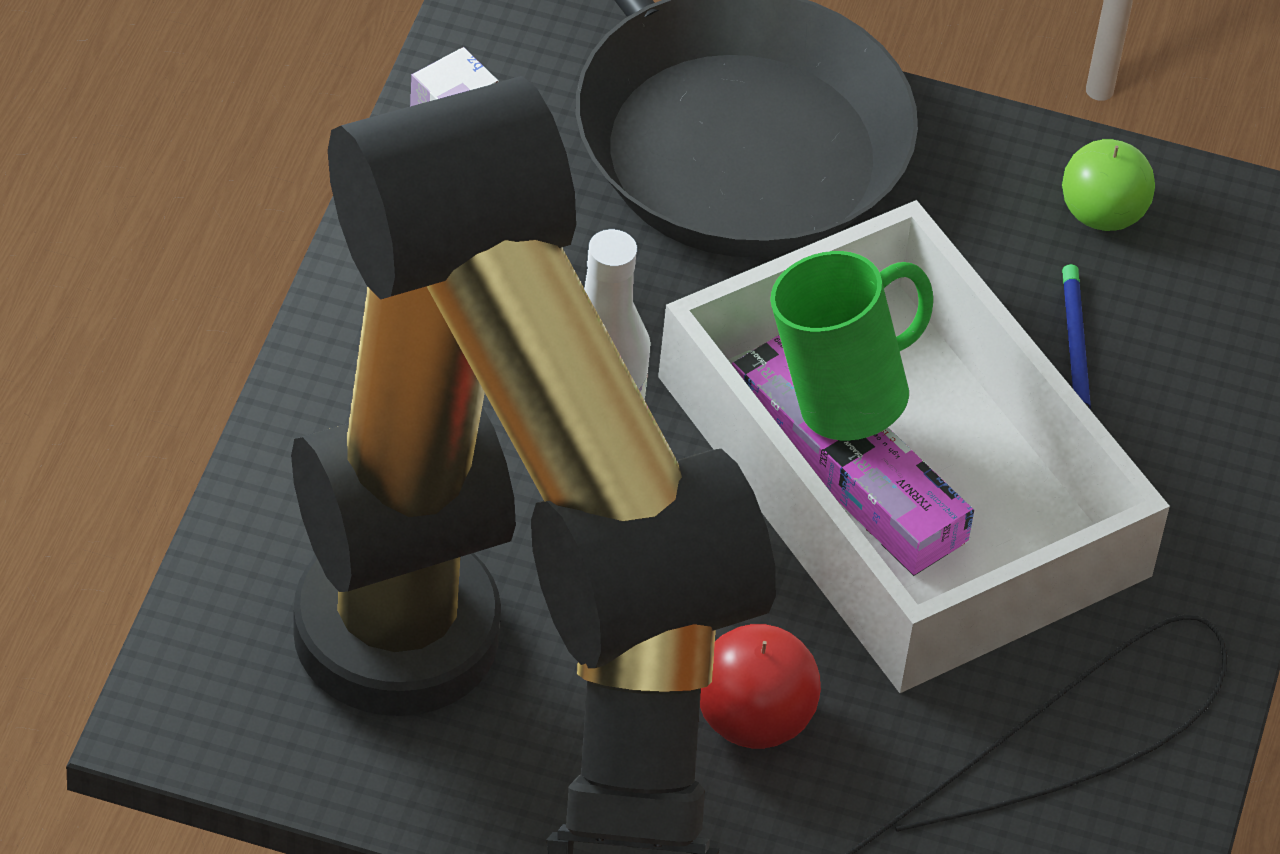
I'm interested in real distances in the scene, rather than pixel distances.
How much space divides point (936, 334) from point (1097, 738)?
1.130ft

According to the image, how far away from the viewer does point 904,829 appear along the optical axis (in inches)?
117.95

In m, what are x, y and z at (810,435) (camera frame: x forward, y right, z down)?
(3.145, 0.113, 0.006)

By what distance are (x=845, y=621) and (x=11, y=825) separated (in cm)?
121.2

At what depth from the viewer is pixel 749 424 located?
122.62 inches

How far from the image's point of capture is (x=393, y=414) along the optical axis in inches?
110.53

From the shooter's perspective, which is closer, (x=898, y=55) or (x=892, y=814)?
(x=892, y=814)

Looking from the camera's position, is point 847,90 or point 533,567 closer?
point 533,567

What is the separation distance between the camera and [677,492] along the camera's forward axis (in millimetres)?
2699

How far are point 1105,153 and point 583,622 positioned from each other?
29.73 inches

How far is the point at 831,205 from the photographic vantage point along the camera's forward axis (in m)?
3.323

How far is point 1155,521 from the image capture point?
10.124 feet

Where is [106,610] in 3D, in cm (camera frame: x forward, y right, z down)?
(423.4, -47.5, 16.3)

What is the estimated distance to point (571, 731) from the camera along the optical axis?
3029 mm

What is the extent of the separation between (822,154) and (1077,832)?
1.922 feet

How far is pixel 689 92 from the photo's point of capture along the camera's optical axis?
11.095ft

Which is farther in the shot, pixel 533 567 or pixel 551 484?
pixel 533 567

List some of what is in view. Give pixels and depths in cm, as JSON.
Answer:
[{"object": "box", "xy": [866, 472], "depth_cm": 312.9}, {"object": "pen", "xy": [1076, 333], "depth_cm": 325.4}]
